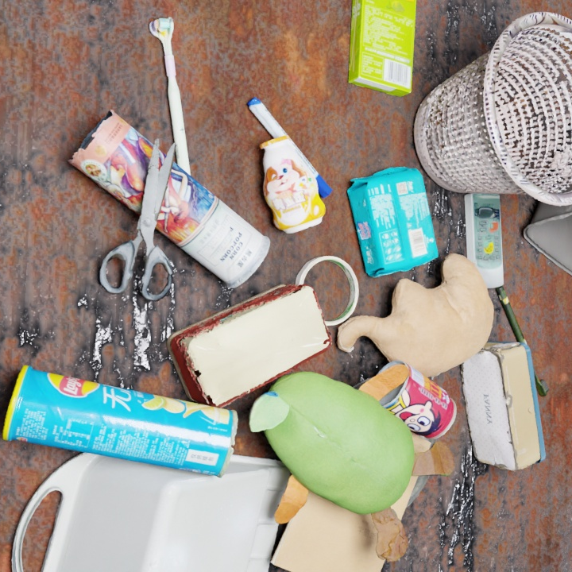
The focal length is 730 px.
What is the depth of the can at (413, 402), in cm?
90.2
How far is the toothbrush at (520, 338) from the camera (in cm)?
107.1
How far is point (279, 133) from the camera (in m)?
0.866
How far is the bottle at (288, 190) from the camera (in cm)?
84.6
